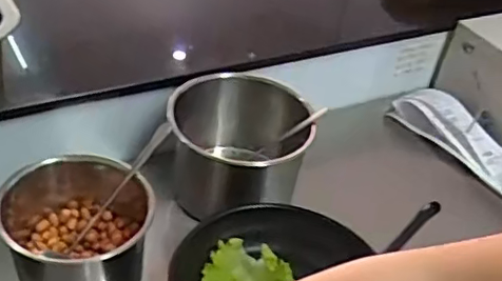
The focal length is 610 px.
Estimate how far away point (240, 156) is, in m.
0.616
